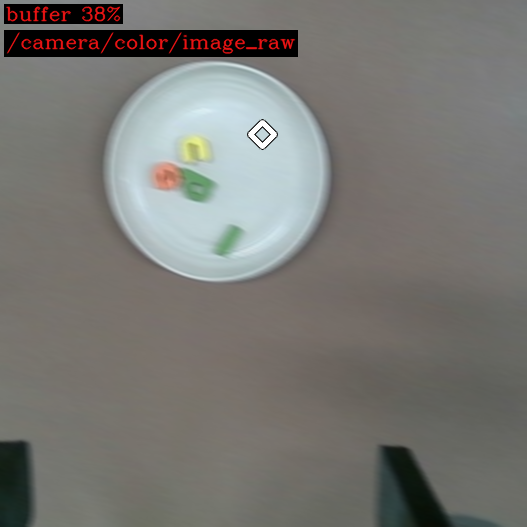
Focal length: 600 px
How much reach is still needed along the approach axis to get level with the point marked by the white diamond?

39.8 centimeters along the approach axis.

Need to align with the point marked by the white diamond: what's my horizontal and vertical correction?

Shift 2.7 centimeters to the right and 11.5 centimeters up.

